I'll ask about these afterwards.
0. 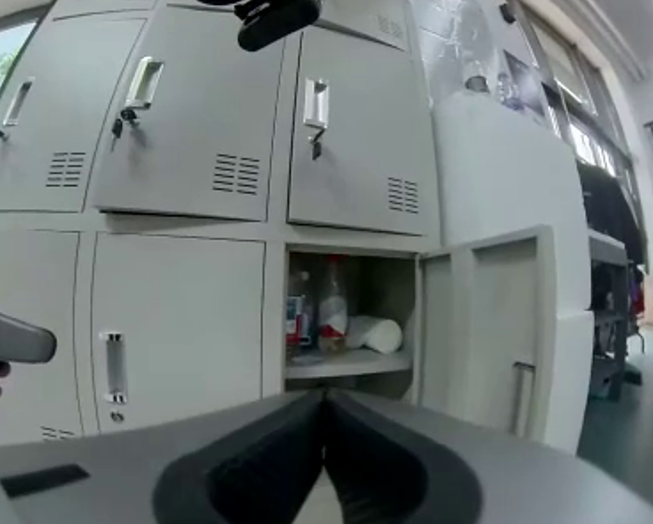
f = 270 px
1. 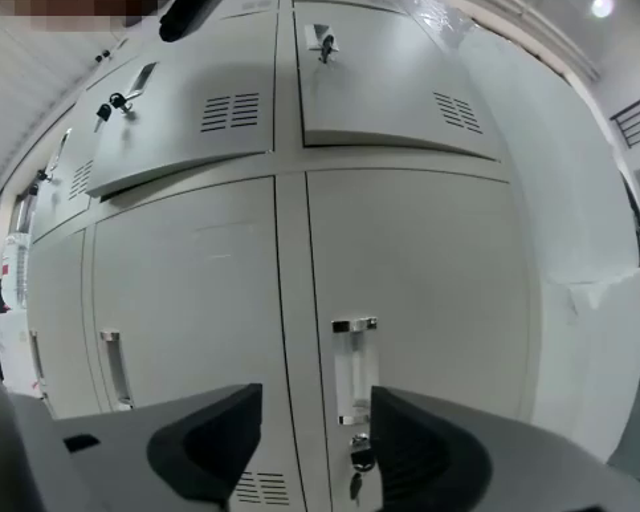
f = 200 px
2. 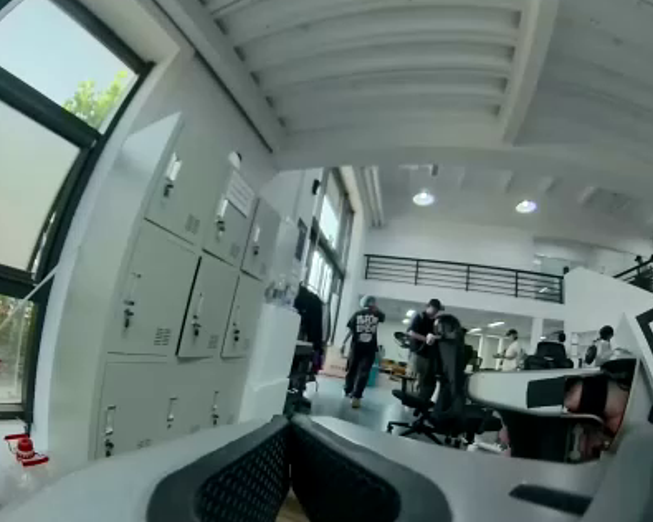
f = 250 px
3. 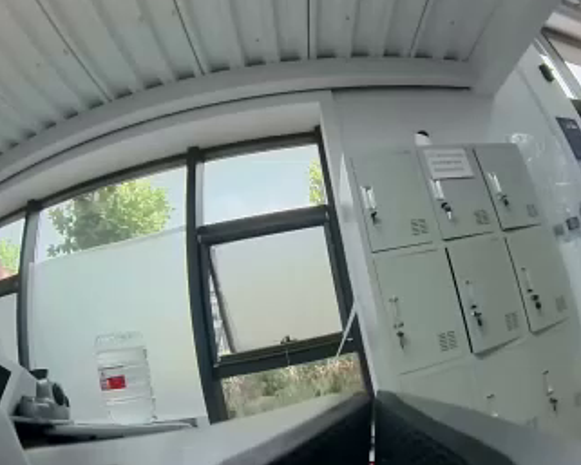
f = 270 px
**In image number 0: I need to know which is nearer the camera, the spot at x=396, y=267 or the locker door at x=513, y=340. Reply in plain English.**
Out of the spot at x=396, y=267 and the locker door at x=513, y=340, closest to the camera is the locker door at x=513, y=340.

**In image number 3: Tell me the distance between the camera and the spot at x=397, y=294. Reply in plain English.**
The depth of the spot at x=397, y=294 is 0.891 metres.

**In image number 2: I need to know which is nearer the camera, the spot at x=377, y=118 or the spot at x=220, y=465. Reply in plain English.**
Between the spot at x=377, y=118 and the spot at x=220, y=465, the one that comes first in depth is the spot at x=220, y=465.

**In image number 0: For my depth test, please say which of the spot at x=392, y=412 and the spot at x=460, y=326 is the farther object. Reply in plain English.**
Of the spot at x=392, y=412 and the spot at x=460, y=326, the one with the larger depth is the spot at x=460, y=326.

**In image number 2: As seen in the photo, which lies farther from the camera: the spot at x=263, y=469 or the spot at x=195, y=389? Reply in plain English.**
Between the spot at x=263, y=469 and the spot at x=195, y=389, the more distant from the lens is the spot at x=195, y=389.

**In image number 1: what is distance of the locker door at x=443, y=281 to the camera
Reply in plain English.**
In camera coordinates, the locker door at x=443, y=281 has a depth of 0.179 metres.

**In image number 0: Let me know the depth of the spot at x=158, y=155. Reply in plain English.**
Relative to the camera, the spot at x=158, y=155 sits at a depth of 0.348 metres.

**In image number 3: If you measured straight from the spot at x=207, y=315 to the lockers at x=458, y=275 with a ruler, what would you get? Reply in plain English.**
Straight-line distance, the spot at x=207, y=315 to the lockers at x=458, y=275: 1.458 metres.

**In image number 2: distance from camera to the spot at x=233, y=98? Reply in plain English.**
The photo places the spot at x=233, y=98 at a depth of 1.676 metres.

